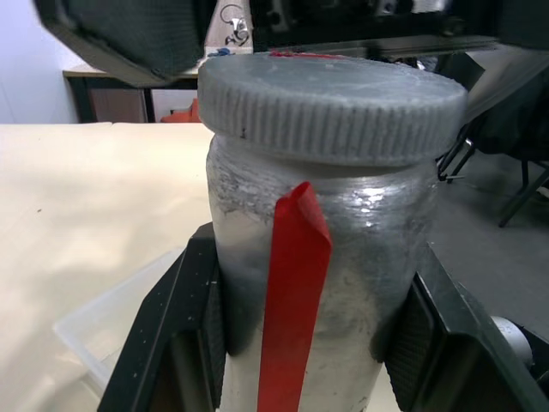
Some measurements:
estimated depth of the point at (448, 299) = 0.064 m.
Distance (the point at (347, 277), the point at (36, 213)) = 0.461 m.
the point at (308, 392) depth = 0.074 m.
range to the point at (218, 138) = 0.064 m.
the point at (328, 396) compared to the point at (36, 213), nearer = The point at (328, 396).
the point at (235, 312) distance from lens = 0.071 m.
